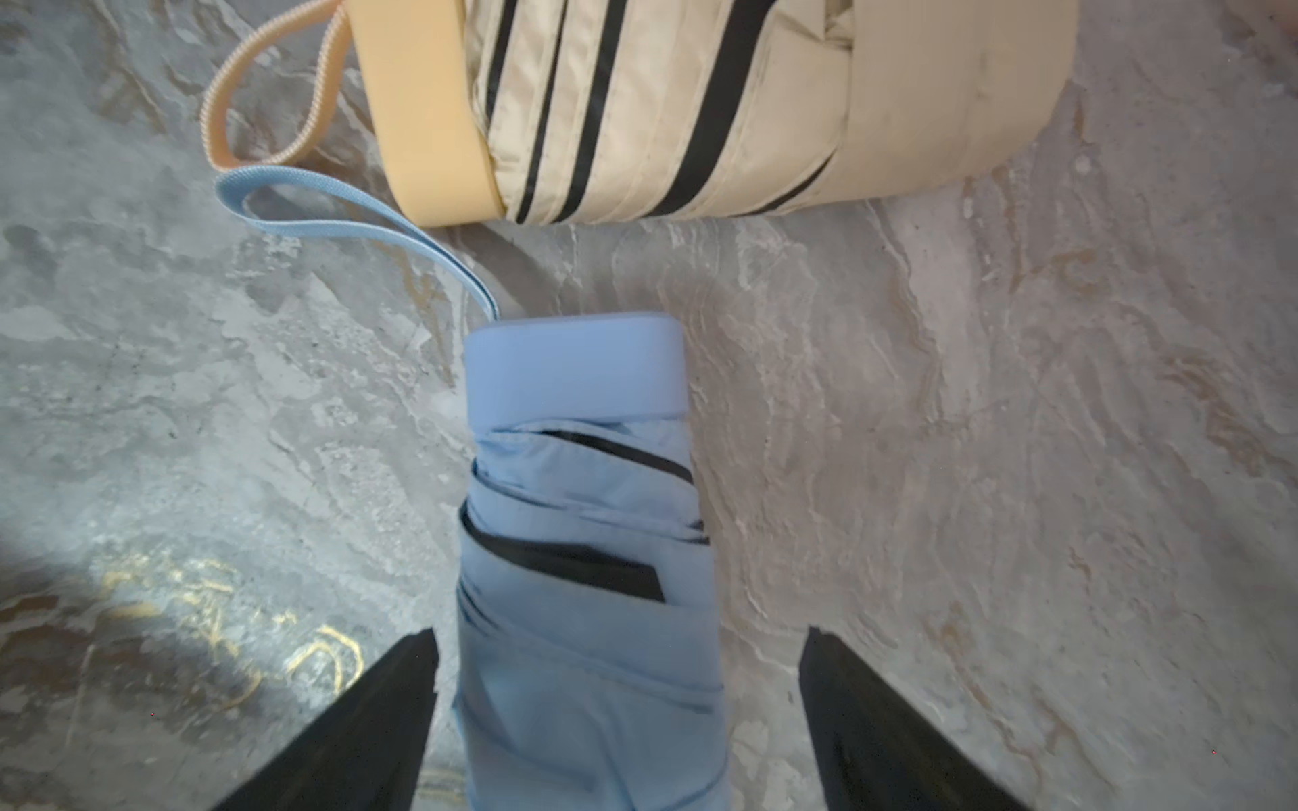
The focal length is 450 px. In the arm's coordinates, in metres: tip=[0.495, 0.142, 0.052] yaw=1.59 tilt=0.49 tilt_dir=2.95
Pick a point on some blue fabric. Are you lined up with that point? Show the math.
Blue fabric: at (561, 716)
Going straight down, the gripper lands at: (611, 588)
Gap right in the picture: about -0.013 m
Gap up in the picture: about -0.009 m
Picture right, in the arm's axes = (cos(yaw), sin(yaw)) = (cos(1.59), sin(1.59)) = (-0.019, 1.000)
Picture up, in the arm's axes = (-sin(yaw), cos(yaw)) = (-1.000, -0.019)
Move = gap right * picture right + gap up * picture up = -0.013 * (-0.019, 1.000) + (-0.009) * (-1.000, -0.019) = (0.009, -0.013) m
Goal = tip + move = (0.495, 0.142) + (0.009, -0.013) = (0.504, 0.129) m
Distance to move = sqrt(0.009^2 + (-0.013)^2) = 0.016 m
Lined up (within 0.02 m)? 0.016 < 0.02, so yes
